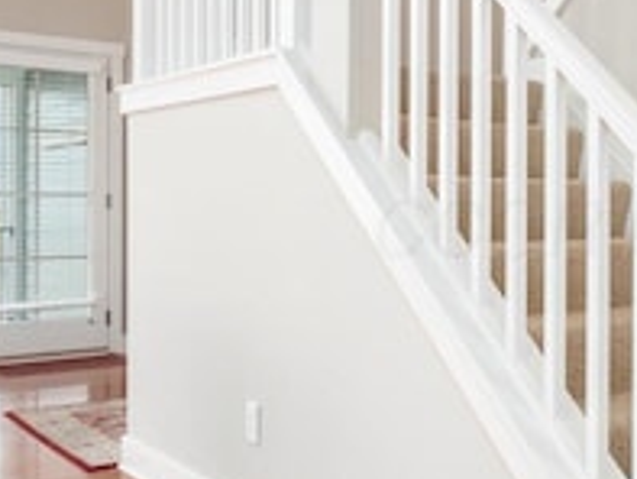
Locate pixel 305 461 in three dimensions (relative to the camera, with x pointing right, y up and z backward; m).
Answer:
(-0.02, -0.60, -2.93)

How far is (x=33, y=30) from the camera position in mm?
7001

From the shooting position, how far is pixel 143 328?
4.00 meters

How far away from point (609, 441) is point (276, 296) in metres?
1.20

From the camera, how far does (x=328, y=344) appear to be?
2.80m

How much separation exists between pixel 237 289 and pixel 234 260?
93mm

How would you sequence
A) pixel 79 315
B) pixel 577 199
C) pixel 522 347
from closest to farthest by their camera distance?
pixel 522 347
pixel 577 199
pixel 79 315

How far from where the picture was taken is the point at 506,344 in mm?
2199

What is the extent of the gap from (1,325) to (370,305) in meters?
4.89

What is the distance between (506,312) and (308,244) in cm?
78

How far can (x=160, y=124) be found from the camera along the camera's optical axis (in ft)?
12.6

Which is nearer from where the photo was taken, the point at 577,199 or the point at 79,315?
the point at 577,199

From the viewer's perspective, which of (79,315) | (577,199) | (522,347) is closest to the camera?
(522,347)

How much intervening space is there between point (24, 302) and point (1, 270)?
244mm

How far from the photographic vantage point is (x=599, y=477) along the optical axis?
6.39 feet

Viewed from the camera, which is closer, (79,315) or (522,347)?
(522,347)

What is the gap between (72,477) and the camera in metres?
4.15

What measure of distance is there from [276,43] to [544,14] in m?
1.17

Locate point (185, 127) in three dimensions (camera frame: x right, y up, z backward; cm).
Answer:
(-41, 37, -365)

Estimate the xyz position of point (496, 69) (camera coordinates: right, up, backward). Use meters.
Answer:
(0.78, 0.74, -4.47)

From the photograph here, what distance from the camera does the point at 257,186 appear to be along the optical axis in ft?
10.4

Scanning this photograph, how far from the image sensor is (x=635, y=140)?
1837 millimetres
